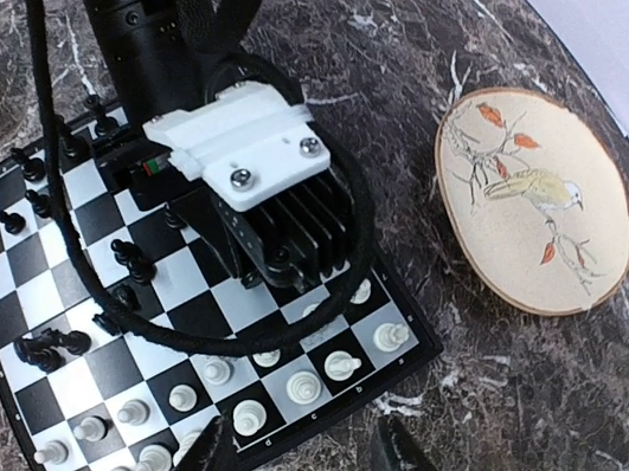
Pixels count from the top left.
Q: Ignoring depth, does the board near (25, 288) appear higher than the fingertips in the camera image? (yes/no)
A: Yes
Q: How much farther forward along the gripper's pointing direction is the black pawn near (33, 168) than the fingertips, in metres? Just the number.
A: 0.184
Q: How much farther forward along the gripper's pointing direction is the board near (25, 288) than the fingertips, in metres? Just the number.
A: 0.129
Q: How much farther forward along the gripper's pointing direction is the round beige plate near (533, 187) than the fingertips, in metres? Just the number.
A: 0.220
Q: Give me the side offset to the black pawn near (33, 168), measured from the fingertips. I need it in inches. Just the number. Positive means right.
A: -7.8
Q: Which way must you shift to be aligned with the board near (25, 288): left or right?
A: left
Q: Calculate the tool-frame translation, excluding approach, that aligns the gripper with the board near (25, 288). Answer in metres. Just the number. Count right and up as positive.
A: [-0.191, -0.049]
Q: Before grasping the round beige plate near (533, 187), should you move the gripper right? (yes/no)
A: Yes
